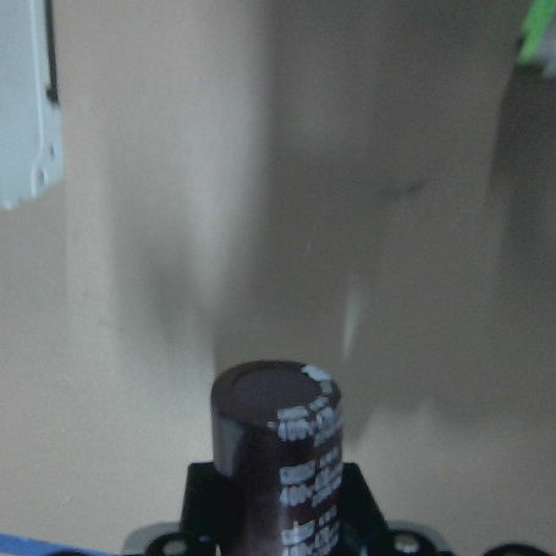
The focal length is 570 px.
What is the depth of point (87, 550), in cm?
21.3
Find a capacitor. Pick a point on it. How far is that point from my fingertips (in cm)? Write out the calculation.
Where the fingertips would meet: at (271, 498), depth: about 16.0 cm
Capacitor: at (275, 408), depth: about 12.5 cm
Forward = object depth - fingertip depth = 12.5 - 16.0 = -3.5 cm
Right of the fingertips: about -0.2 cm
Down from the fingertips: about -3.3 cm
Straight-line distance = sqrt(forward^2 + right^2 + down^2) = sqrt((-3.5)^2 + (-0.2)^2 + (-3.3)^2) = 4.8 cm
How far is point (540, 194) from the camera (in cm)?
14.5
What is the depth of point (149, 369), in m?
0.18
